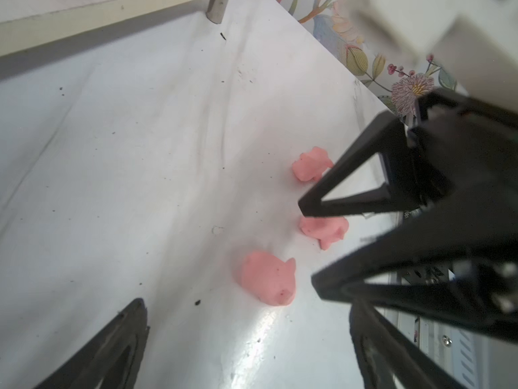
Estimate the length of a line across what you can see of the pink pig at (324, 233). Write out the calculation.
Actual size ~ 3.7 cm
Opposite edges: (303, 233), (344, 233)
Size in pixels = 344 - 303 = 41 px
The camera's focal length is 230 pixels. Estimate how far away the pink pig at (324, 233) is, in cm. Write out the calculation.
Depth = focal length * actual size / size in pixels = 230 * 3.7 / 41 = 20.8 cm
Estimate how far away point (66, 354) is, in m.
0.12
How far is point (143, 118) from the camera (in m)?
0.20
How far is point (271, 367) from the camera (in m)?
0.16
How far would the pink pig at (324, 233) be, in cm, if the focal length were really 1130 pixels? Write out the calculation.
Depth = focal length * actual size / size in pixels = 1130 * 3.7 / 41 = 102.0 cm
